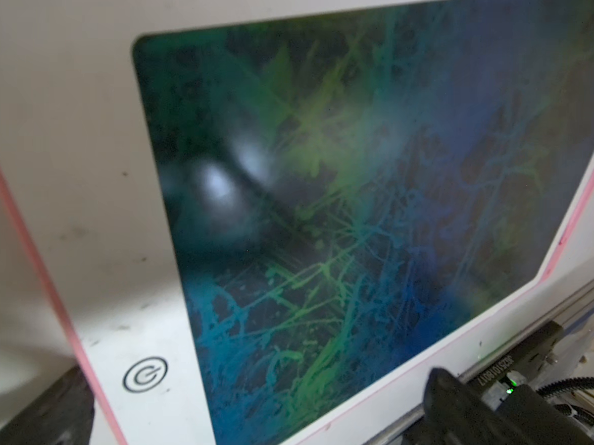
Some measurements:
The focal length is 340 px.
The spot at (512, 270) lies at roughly 0.230 meters from the camera.
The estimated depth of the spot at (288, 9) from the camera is 0.071 meters.
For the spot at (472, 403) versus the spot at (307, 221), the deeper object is the spot at (307, 221).
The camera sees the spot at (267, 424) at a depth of 0.158 meters.
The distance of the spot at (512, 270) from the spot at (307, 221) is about 0.179 meters.
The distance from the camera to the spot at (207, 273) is 0.096 meters.
